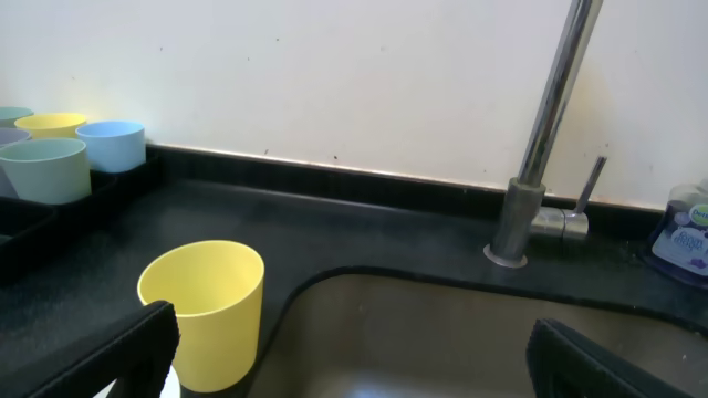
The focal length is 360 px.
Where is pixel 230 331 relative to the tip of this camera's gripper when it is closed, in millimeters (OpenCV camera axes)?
(-72, 45, 111)

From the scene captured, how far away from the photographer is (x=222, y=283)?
25.7cm

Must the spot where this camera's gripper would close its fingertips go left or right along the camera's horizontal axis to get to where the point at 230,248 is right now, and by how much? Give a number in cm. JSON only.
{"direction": "left", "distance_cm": 8.6}

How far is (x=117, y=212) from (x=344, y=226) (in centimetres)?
26.0

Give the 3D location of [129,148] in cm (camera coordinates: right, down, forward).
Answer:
(-26.8, -6.6, 42.9)

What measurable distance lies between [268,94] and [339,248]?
211 mm

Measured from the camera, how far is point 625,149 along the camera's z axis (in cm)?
41.4

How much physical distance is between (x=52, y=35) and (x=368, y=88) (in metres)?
0.402

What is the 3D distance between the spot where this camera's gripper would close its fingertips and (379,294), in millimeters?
268

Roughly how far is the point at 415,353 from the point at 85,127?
46.6 cm

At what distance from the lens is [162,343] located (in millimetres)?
90

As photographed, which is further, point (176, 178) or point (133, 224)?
point (176, 178)

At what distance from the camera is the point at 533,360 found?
0.313ft

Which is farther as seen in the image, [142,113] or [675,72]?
[142,113]

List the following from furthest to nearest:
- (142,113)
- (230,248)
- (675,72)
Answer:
(142,113) > (675,72) > (230,248)

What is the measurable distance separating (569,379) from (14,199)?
46.3cm

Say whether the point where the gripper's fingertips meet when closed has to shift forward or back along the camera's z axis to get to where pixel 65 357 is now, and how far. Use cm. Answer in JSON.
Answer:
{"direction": "back", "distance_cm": 3.4}

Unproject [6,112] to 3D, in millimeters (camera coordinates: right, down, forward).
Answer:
(-448, -118, 461)

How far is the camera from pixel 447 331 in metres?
0.361

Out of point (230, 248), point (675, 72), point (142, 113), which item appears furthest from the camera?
point (142, 113)

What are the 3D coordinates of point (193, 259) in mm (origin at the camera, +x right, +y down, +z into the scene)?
(-110, 38, 245)

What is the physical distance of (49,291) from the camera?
30.3 centimetres

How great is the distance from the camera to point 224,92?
17.64 inches

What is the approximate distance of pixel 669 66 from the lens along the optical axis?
1.227 ft

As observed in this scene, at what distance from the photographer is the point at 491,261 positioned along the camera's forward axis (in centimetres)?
37.5

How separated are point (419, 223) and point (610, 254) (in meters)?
0.214

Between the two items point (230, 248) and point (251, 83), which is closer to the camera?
point (230, 248)
